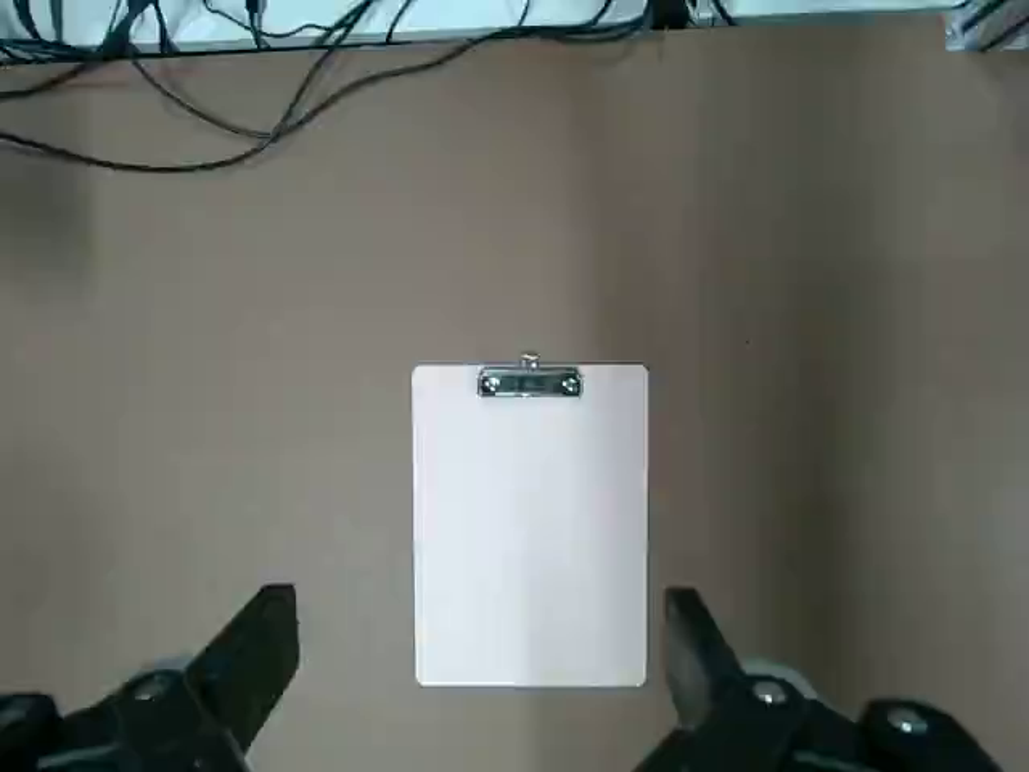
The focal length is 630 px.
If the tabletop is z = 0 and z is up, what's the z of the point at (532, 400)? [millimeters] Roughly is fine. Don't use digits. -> Zero millimetres
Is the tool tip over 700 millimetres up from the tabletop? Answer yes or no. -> No
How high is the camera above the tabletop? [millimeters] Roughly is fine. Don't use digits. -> Five hundred ninety-five millimetres
